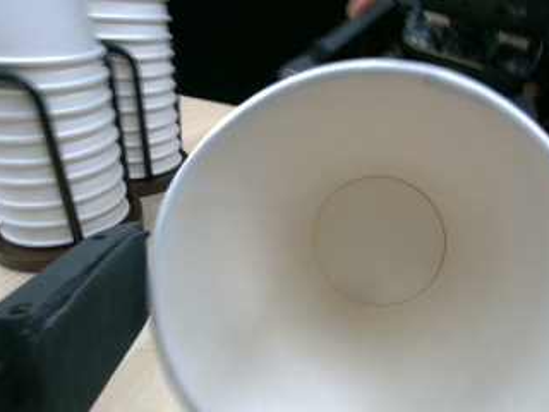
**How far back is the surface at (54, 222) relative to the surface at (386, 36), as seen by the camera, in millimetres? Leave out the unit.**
90

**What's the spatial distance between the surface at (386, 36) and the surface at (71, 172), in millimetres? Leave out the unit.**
201

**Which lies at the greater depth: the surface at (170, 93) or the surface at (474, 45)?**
surface at (170, 93)

